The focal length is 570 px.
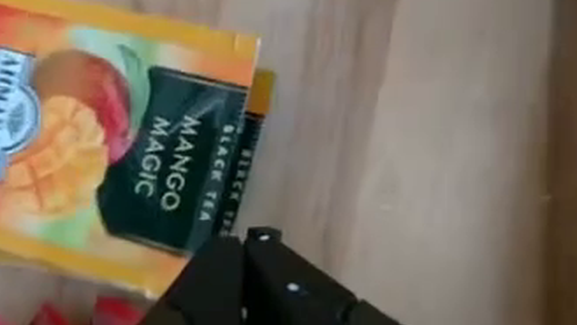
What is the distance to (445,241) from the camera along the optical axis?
0.505 ft

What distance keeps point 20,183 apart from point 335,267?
82 millimetres

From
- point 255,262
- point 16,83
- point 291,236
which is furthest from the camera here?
point 291,236

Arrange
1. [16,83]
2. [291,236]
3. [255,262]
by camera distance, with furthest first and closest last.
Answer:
[291,236], [16,83], [255,262]

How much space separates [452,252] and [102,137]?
9.2 cm

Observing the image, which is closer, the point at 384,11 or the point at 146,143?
the point at 146,143

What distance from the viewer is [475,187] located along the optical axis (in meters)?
0.156

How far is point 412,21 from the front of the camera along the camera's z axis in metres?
0.161

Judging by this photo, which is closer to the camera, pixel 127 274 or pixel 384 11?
pixel 127 274

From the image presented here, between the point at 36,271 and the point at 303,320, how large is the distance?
0.106m

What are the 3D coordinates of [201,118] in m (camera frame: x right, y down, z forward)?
(-0.021, -0.010, 0.135)

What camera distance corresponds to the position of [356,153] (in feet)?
0.512

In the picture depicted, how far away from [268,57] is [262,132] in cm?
2.1

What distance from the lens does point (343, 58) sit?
159 millimetres

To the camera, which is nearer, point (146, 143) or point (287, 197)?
point (146, 143)

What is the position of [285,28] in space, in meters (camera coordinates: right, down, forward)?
(-0.001, -0.037, 0.160)

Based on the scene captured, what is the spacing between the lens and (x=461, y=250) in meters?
0.154

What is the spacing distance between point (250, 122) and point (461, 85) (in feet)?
0.184

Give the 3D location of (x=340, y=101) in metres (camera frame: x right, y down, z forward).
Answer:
(0.013, -0.017, 0.158)

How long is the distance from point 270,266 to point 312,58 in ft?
0.276

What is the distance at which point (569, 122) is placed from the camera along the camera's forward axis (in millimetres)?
159

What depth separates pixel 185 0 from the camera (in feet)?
0.525

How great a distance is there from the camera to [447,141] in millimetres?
157
